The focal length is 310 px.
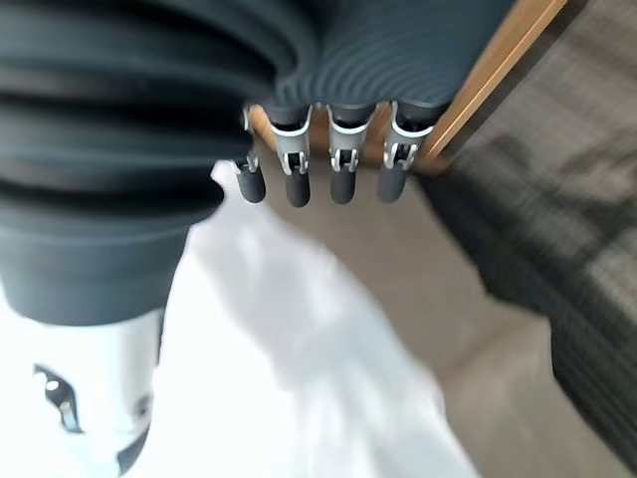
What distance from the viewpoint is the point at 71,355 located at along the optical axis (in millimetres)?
86

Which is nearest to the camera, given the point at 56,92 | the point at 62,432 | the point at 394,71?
the point at 56,92

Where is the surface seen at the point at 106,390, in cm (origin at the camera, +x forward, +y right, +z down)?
(9.5, -5.9, 4.1)

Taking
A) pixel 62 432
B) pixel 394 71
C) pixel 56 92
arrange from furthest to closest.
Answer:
pixel 62 432 → pixel 394 71 → pixel 56 92

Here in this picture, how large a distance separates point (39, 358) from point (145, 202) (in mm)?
62

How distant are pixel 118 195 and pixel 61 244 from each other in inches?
0.65

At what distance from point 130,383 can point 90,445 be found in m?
0.030

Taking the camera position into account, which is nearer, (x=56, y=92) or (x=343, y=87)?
(x=56, y=92)

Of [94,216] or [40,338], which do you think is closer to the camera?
[94,216]

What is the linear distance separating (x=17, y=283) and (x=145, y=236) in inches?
1.31

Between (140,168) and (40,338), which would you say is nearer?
(140,168)

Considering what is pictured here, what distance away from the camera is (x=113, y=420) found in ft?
0.332

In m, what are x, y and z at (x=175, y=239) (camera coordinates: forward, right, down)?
(0.078, -0.032, -0.004)

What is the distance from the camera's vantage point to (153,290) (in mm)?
84

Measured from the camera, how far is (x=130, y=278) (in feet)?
0.251

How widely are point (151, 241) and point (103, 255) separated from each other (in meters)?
0.010

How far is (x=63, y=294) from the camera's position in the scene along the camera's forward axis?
0.074 m

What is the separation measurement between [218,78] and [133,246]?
41mm

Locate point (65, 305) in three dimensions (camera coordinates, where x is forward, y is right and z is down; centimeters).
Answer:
(7.6, -5.7, 1.2)

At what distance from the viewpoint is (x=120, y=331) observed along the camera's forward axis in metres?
0.086

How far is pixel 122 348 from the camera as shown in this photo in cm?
8.9

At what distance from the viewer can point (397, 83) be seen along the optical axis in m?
0.069

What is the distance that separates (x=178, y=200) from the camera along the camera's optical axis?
0.064 metres
